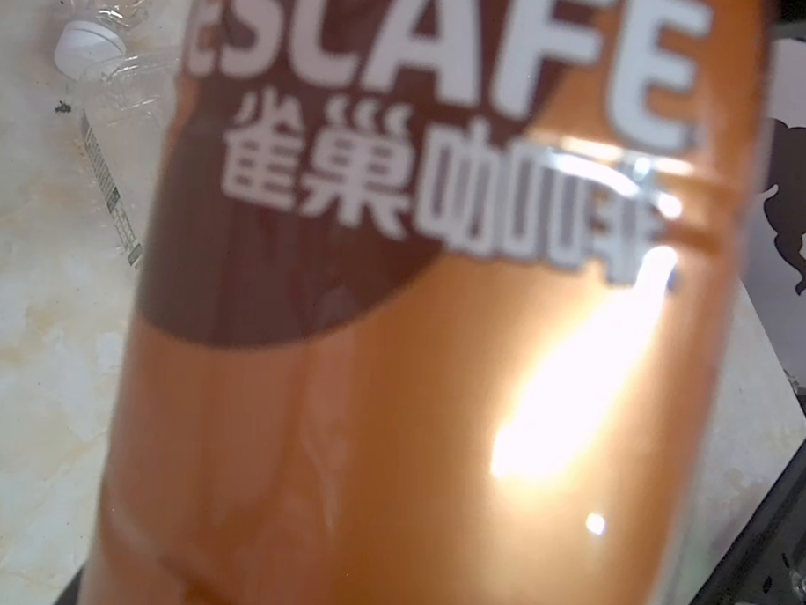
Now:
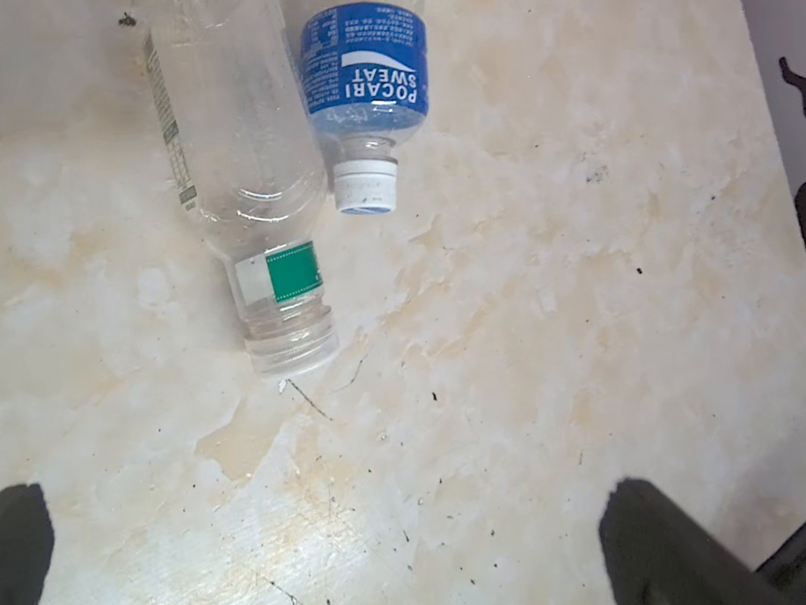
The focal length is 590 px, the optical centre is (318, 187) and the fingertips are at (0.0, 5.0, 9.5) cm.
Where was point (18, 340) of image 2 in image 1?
out of view
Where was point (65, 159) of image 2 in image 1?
[14, 240]
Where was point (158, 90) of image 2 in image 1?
[98, 164]
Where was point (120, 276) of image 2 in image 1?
[79, 344]
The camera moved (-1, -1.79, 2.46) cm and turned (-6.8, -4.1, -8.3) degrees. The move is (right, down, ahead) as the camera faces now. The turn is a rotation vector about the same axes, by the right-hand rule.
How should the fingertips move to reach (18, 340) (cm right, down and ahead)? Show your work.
Match in image 1: out of view, so can't triangulate
Depth by eye ≈ 24.2 cm
Right of the camera ≈ -12.3 cm
Down from the camera ≈ 5.9 cm
Offset = (right, down, depth) − fingertips = (-12.3, 5.9, 24.2) − (0.0, 5.0, 9.5) = (-12.3, 0.9, 14.7) cm
Is that point where the fingertips would close? no
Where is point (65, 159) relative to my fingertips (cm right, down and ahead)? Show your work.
Match in image 1: (14, 240)
Lens distortion: small, but non-square pixels can throw off triangulation
Depth by eye ≈ 26.1 cm
Right of the camera = (x − centre x) × depth ÷ focal length = (65 − 318) × 26.1 ÷ 590 = -11.2 cm
Down from the camera = (y − centre y) × depth ÷ focal length = (159 − 187) × 26.1 ÷ 590 = -1.2 cm
Offset = (right, down, depth) − fingertips = (-11.2, -1.2, 26.1) − (0.0, 5.0, 9.5) = (-11.2, -6.2, 16.6) cm
Is that point where the fingertips would close? no
